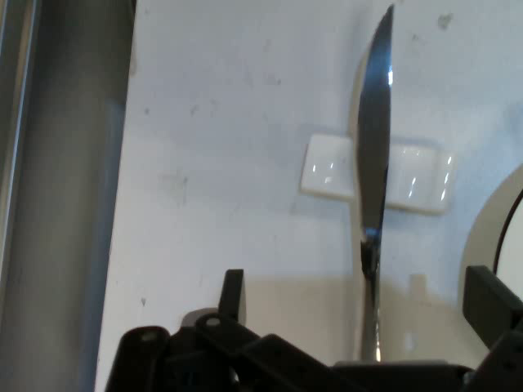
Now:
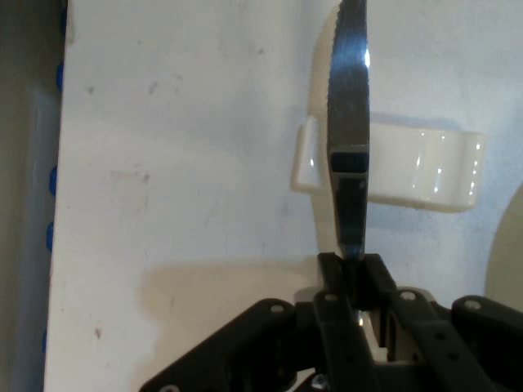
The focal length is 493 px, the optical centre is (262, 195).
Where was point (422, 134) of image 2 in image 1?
[404, 151]
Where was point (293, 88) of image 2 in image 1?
[304, 111]
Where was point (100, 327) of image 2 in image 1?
[144, 297]
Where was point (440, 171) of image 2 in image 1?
[414, 180]
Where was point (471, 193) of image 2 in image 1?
[442, 199]
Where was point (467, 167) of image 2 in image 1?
[439, 178]
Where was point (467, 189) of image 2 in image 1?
[439, 195]
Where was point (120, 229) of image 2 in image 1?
[164, 220]
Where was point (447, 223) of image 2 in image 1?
[426, 224]
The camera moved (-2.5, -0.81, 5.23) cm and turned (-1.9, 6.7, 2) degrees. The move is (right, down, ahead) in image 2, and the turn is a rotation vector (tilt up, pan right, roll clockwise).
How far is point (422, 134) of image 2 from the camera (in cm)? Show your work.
In image 1: (404, 151)
Lens distortion: small
Corrected for the turn = (404, 151) rotated by (1.9, -6.7, -2) degrees = (342, 132)
Shift in x = 342 - 422 = -80 px
Pixels from centre = 342 - 262 = 80 px
Depth = (focal length * move right - pixels from centre * move ahead) / shift = (493 * (-2.5) - 80 * 5.23) / (-80) = (-1232.5 - 418.4) / (-80) = -1650.9 / (-80) = 20.6 cm
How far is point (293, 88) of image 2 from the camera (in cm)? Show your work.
In image 1: (304, 111)
Lens distortion: small
Corrected for the turn = (304, 111) rotated by (1.9, -6.7, -2) degrees = (243, 94)
Shift in x = 243 - 293 = -50 px
Pixels from centre = 243 - 262 = -19 px
Depth = (focal length * move right - pixels from centre * move ahead) / shift = (493 * (-2.5) - (-19) * 5.23) / (-50) = (-1232.5 - (-99.37)) / (-50) = -1133.13 / (-50) = 22.7 cm
